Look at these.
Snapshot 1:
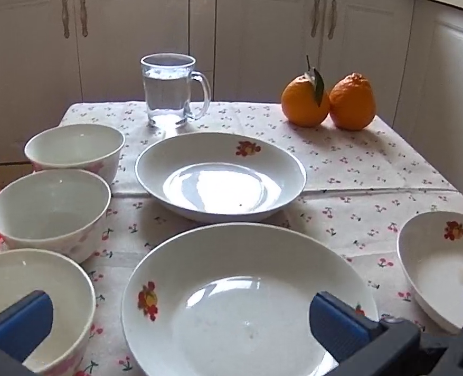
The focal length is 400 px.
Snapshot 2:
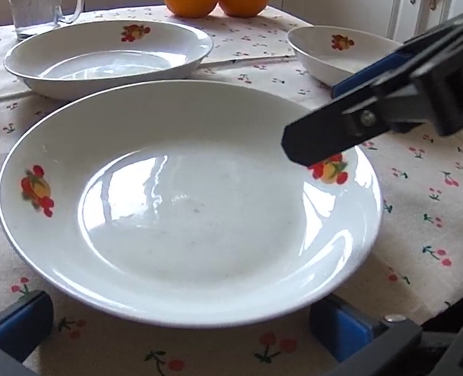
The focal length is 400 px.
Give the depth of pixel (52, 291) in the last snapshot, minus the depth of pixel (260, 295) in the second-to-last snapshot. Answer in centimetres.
-16 cm.

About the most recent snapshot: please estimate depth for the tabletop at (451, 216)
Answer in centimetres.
Roughly 22 cm.

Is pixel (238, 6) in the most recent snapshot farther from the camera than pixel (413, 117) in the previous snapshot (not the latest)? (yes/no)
No.

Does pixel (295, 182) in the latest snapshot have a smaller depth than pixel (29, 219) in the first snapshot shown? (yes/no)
Yes.

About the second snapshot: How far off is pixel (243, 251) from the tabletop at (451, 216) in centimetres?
Roughly 14 cm.

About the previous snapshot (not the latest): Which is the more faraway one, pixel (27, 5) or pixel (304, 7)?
Pixel (304, 7).

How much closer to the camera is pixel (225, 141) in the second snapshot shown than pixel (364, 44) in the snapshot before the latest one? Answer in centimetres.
110 cm.

